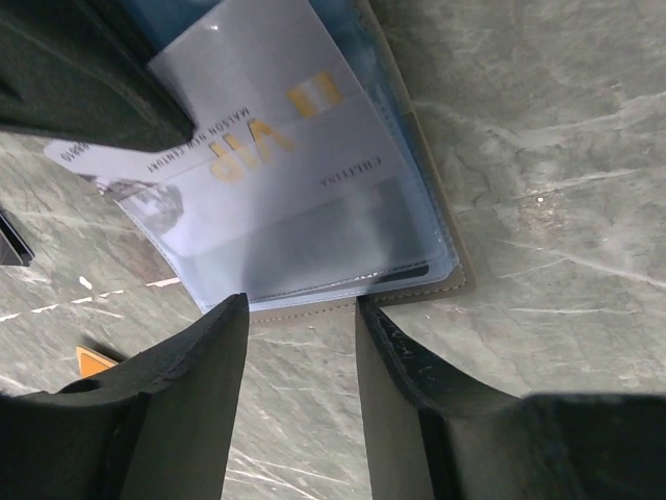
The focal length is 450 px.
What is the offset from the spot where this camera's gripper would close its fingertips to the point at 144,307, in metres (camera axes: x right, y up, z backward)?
(-0.075, -0.008, -0.051)

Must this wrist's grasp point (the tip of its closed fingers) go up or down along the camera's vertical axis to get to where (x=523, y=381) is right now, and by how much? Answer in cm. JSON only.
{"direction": "down", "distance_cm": 2.6}

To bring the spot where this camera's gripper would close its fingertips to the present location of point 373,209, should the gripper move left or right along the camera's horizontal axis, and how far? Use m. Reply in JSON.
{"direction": "right", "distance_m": 0.021}

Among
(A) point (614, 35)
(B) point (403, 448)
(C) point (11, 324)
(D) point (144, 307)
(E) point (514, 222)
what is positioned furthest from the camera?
(C) point (11, 324)

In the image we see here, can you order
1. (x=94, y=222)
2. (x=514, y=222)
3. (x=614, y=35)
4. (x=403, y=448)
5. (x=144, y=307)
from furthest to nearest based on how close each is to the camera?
(x=144, y=307) > (x=94, y=222) > (x=514, y=222) > (x=614, y=35) > (x=403, y=448)

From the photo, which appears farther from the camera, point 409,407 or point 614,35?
point 614,35

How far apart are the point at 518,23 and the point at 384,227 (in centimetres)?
5.5

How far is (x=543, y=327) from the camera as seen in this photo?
0.137 m

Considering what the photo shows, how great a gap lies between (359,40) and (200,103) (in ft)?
0.133

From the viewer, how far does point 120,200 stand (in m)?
0.139

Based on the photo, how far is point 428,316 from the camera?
0.489 feet

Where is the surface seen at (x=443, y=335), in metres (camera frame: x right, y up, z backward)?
(0.037, -0.029, -0.152)

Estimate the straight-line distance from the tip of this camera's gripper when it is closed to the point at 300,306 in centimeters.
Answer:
1.4

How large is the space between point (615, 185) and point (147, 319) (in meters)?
0.187

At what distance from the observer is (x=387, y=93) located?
0.105 meters

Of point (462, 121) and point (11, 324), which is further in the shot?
point (11, 324)

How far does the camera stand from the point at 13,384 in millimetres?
311

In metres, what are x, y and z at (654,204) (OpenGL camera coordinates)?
(0.075, 0.011, -0.107)

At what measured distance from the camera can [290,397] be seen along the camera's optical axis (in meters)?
0.204

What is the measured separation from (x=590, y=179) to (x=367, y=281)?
0.209 feet

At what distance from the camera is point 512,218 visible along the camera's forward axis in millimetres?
120

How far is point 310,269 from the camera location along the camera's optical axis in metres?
0.137

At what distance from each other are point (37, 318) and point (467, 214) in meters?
0.234

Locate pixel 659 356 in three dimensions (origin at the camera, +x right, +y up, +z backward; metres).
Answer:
(0.094, -0.031, -0.131)

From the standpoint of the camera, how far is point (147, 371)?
0.081 metres

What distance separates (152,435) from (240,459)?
0.740 feet
